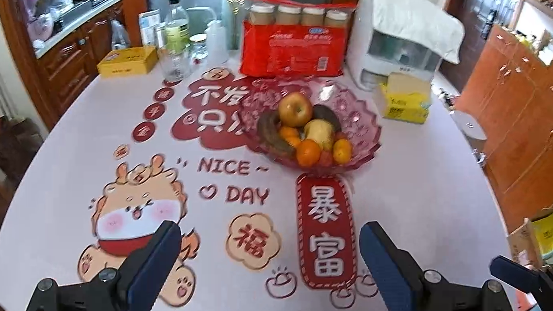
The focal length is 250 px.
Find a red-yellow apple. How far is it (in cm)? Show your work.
Position in the image: (294, 109)
Endpoints: (277, 109), (312, 109)
Span in the image = 312 - 277 = 35 px
Physical span ≈ 6.5 cm
Depth = focal length × physical span / span in the image = 250 × 6.5 / 35 = 46.4 cm
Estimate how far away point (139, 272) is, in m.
0.074
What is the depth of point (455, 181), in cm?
45.8
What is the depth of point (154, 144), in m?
0.469
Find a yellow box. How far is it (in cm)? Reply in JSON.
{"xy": [136, 60], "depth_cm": 61.1}
